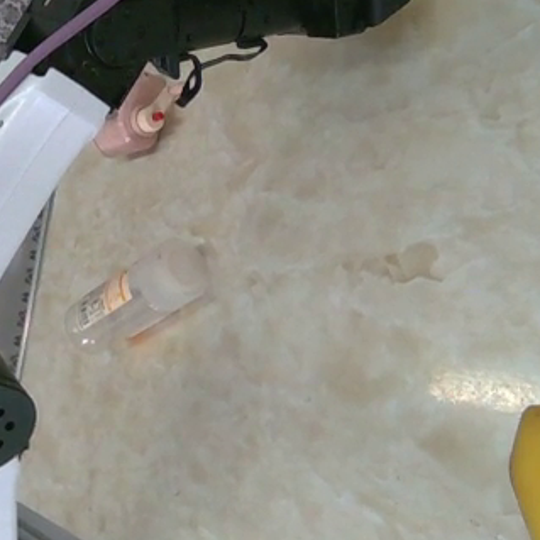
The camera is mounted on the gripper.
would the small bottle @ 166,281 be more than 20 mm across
Yes
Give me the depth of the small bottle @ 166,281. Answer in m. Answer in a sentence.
The small bottle @ 166,281 has a depth from the camera of 0.57 m.
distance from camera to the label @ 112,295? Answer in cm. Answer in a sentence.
Along the camera's viewing axis, the label @ 112,295 is 61 cm out.
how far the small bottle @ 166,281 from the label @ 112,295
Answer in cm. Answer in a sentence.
The label @ 112,295 lies at a distance from the small bottle @ 166,281 of about 6 cm.
